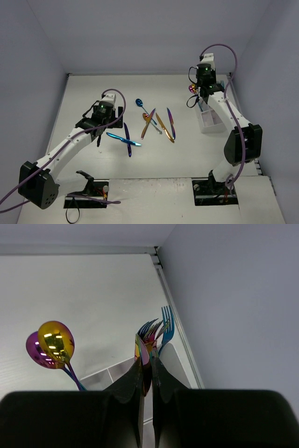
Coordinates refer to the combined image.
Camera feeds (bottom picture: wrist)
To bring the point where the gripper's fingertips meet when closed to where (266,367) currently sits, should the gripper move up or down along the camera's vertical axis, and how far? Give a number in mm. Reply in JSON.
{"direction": "down", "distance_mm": 41}

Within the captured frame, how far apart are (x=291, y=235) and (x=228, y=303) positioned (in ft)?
0.48

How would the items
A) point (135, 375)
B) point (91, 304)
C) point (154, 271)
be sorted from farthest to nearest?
point (154, 271), point (91, 304), point (135, 375)

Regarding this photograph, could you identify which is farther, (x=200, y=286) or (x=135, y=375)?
(x=200, y=286)

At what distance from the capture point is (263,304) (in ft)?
1.08

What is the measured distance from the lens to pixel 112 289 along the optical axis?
415mm

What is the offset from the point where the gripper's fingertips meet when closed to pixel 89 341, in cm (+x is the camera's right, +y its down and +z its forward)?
(-11.5, -1.0, 21.5)

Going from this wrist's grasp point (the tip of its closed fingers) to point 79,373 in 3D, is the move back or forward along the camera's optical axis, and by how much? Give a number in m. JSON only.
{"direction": "forward", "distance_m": 0.191}

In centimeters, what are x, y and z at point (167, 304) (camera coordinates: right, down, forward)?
(5.0, -7.9, 47.3)

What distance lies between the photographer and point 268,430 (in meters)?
0.03

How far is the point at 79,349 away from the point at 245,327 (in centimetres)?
33.0

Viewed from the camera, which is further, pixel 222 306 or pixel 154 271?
pixel 154 271

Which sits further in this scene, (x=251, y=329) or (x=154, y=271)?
(x=154, y=271)

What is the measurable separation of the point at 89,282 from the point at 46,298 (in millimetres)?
95

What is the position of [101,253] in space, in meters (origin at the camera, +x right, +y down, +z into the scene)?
(-0.111, -0.195, 0.435)

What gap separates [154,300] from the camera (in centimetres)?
45.7

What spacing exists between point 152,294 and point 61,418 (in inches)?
17.52

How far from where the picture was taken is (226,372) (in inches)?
16.97

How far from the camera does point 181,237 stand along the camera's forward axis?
455 millimetres

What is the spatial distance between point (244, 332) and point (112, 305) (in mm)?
283

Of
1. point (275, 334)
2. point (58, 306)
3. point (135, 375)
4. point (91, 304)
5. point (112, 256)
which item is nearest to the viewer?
point (135, 375)

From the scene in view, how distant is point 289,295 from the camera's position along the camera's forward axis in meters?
0.29

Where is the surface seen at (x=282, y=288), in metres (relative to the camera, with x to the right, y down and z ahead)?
(0.222, -0.077, 0.299)

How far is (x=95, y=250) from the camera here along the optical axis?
0.43 meters

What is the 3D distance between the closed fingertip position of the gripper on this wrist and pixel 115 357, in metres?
0.24

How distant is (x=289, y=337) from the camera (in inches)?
12.12

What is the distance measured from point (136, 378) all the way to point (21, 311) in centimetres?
32.4
